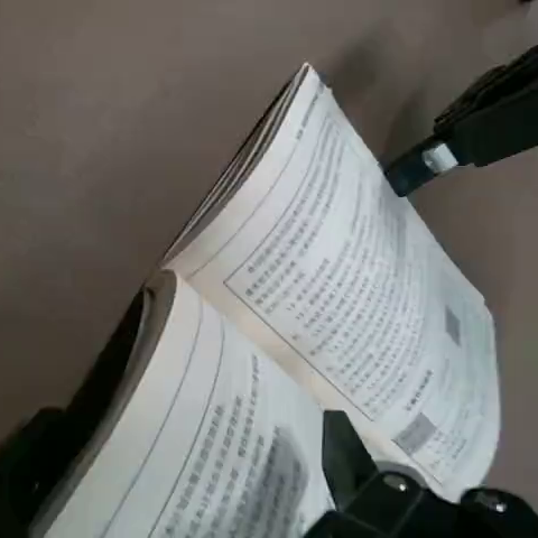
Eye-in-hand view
lateral delta fingertips to the book at (306, 296)
Round it. Right: 5 centimetres
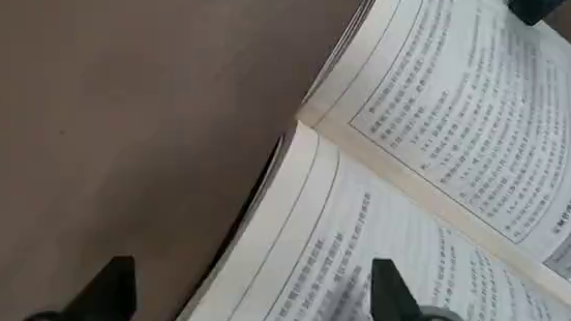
lateral delta fingertips to the book at (444, 149)
Round it. Right: 9 centimetres
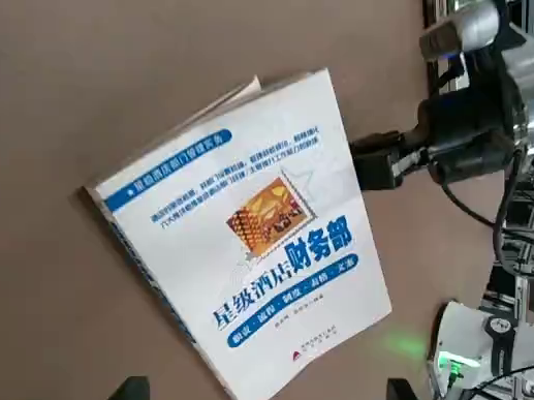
lateral delta fingertips to the book at (239, 214)
Round it. Left: 3 centimetres
